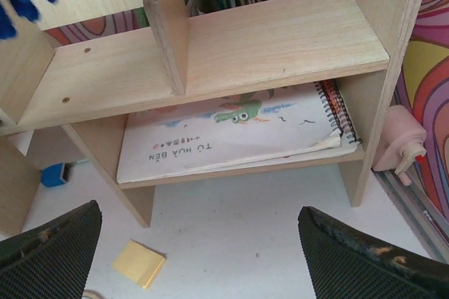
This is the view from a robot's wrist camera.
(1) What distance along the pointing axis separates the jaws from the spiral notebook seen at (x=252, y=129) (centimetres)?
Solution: 22.1 centimetres
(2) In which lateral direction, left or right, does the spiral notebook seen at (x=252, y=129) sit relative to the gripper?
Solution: right
